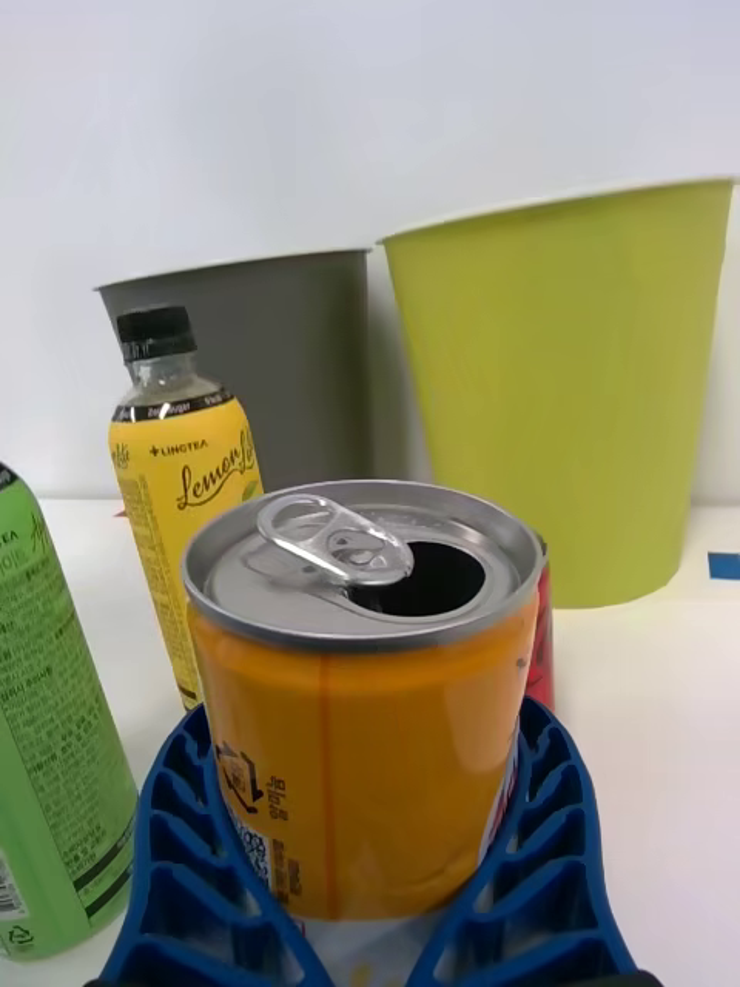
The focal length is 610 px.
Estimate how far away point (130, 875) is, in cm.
22.4
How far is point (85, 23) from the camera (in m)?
0.532
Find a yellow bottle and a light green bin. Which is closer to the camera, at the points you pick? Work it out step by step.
Yellow bottle: pixel (176, 451), depth ≈ 25.4 cm
Light green bin: pixel (574, 372), depth ≈ 31.4 cm
Compare the depths: 25.4 < 31.4
Closer to the camera: yellow bottle
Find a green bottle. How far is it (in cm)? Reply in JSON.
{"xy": [68, 796], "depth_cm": 20.0}
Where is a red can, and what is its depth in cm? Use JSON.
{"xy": [540, 683], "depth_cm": 22.1}
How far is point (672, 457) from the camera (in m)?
0.344
